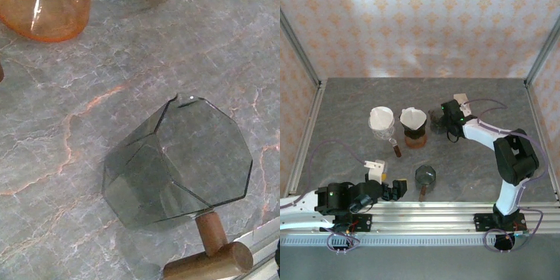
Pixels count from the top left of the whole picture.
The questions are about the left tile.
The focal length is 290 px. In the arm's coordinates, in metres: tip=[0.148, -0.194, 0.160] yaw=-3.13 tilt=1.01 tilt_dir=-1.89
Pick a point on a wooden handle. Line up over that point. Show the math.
Wooden handle: pixel (209, 255)
Spot straight below the gripper: (41, 272)
Offset right in the picture ≈ 0.098 m
Offset up in the picture ≈ 0.009 m
Picture right, in the arm's axes = (cos(yaw), sin(yaw)) = (cos(-3.13), sin(-3.13)) = (-1.000, -0.012)
Picture up, in the arm's axes = (-sin(yaw), cos(yaw)) = (0.012, -1.000)
Move = offset right · picture right + offset up · picture up = 0.098 · (-1.000, -0.012) + 0.009 · (0.012, -1.000) = (-0.098, -0.010) m
Goal = tip + move = (0.148, -0.194) + (-0.098, -0.010) = (0.050, -0.204) m
Length of the move = √((-0.098)² + (-0.010)²) = 0.099 m
Lined up already (within 0.02 m)? 0.099 ≥ 0.02, so no
